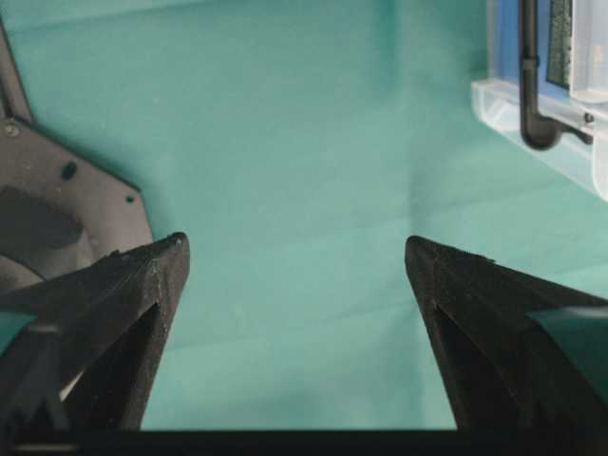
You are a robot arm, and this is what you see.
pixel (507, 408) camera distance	12 cm
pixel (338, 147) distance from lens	41 cm
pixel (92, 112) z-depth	38 cm
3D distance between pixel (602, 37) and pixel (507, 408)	19 cm
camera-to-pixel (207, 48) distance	38 cm
